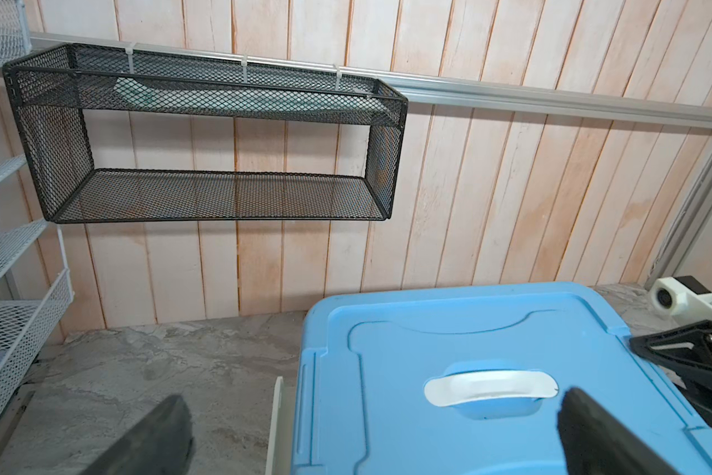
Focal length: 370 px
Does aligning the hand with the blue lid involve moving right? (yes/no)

Yes.

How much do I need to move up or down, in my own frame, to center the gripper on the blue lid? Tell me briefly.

That's 7.9 inches down, gripper frame.

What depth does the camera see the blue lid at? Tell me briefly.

Around 11.4 inches.

